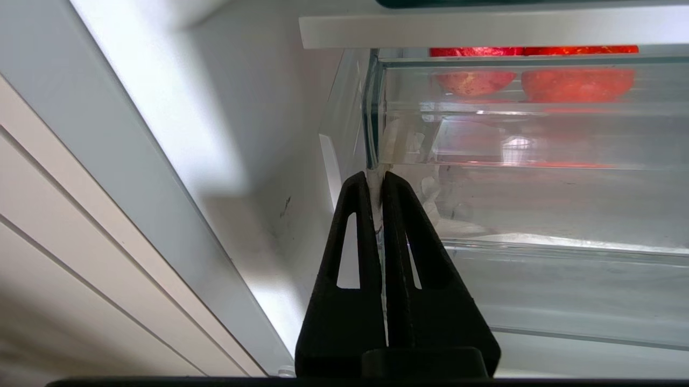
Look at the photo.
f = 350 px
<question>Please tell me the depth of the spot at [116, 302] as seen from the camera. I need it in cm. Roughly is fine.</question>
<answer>~22 cm</answer>
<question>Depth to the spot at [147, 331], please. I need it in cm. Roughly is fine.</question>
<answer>~25 cm</answer>
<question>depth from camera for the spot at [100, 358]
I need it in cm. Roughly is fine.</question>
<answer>~32 cm</answer>
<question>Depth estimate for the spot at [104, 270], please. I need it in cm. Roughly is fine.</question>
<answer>~19 cm</answer>
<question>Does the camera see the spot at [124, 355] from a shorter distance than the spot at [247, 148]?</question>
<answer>No</answer>
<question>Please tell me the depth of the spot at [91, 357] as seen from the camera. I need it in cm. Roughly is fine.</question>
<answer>~32 cm</answer>
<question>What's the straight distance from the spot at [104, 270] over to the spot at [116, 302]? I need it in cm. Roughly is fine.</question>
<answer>~4 cm</answer>
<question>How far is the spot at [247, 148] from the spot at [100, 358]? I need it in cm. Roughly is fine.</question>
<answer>~34 cm</answer>
